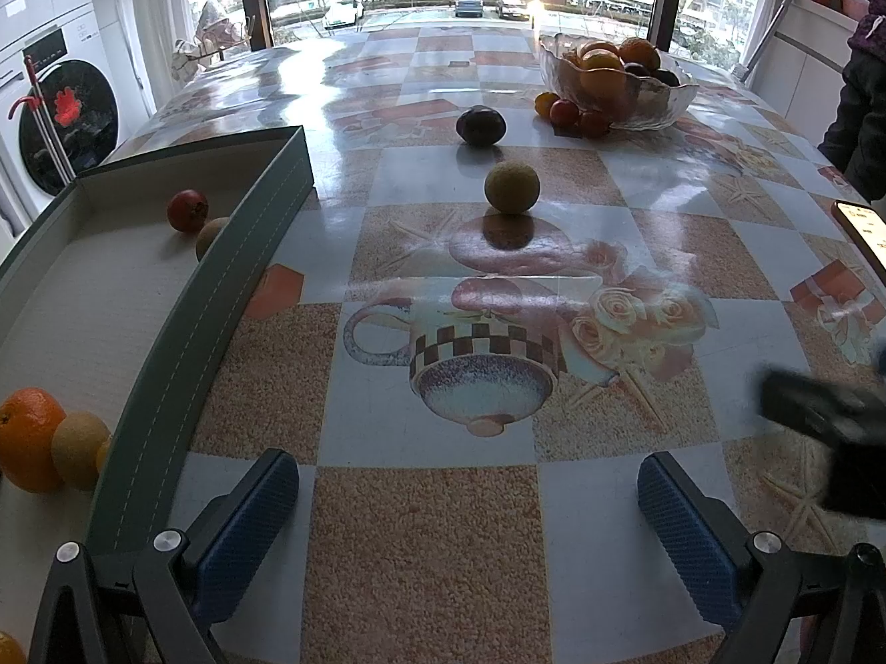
> Someone named the side of the red fruit at (187,209) that the dark purple fruit at (480,126) is on and got it right. Which side did they name, right or left?
right
> Which side of the red fruit at (187,209) would I tap, left or right as seen in the image, to move it closer to the green-brown round fruit at (511,186)?
left
